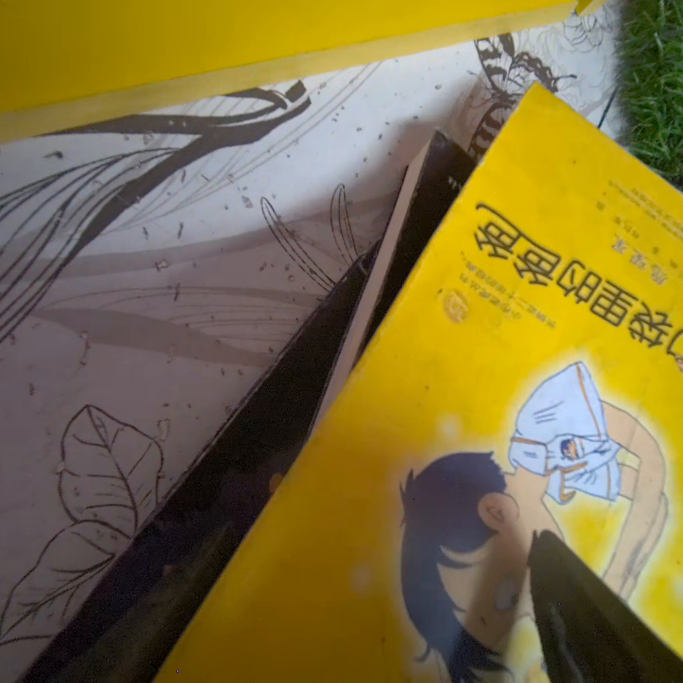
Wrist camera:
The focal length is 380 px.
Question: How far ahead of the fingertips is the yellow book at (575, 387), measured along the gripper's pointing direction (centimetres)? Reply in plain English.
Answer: Along the gripper's pointing direction, the yellow book at (575, 387) lies ahead of the fingertips by 3.5 cm.

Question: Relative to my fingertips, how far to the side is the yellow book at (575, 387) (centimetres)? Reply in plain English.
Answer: Lining my fingers up with the yellow book at (575, 387) takes a sideways move of 6.0 cm to the right.

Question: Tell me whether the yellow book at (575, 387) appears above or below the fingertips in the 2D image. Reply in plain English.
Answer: In the 2D image, the yellow book at (575, 387) is above the fingertips.

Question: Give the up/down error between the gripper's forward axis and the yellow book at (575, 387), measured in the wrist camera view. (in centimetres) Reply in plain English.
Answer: The vertical component of the yellow book at (575, 387)'s offset from the gripper axis, in the wrist image, is 2.2 cm up.

